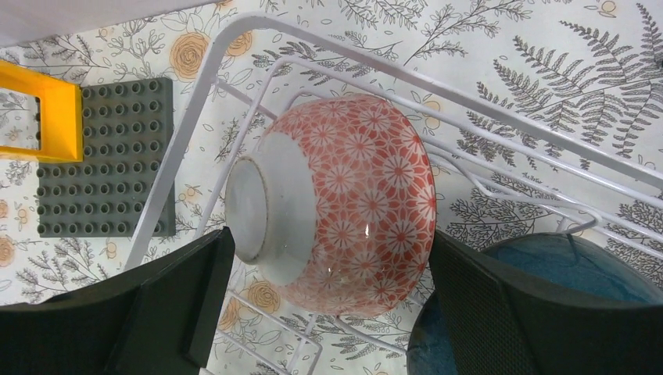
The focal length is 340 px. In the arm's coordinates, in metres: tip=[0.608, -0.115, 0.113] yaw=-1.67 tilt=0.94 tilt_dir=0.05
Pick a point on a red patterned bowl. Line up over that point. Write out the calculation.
Red patterned bowl: at (330, 187)
Going straight down, the gripper lands at: (328, 233)
Gap right in the image ≈ 0.007 m
Gap up in the image ≈ 0.019 m
Image right, in the arm's axes = (cos(yaw), sin(yaw)) = (cos(-1.67), sin(-1.67)) = (-0.099, -0.995)
Image up, in the arm's axes = (-sin(yaw), cos(yaw)) = (0.995, -0.099)
Move = gap right * image right + gap up * image up = 0.007 * (-0.099, -0.995) + 0.019 * (0.995, -0.099) = (0.018, -0.009) m
Goal = tip + move = (0.608, -0.115) + (0.018, -0.009) = (0.626, -0.124) m
Length of the move = sqrt(0.018^2 + (-0.009)^2) = 0.02012 m
Already lined up (within 0.02 m)? 0.02012 >= 0.02, so no
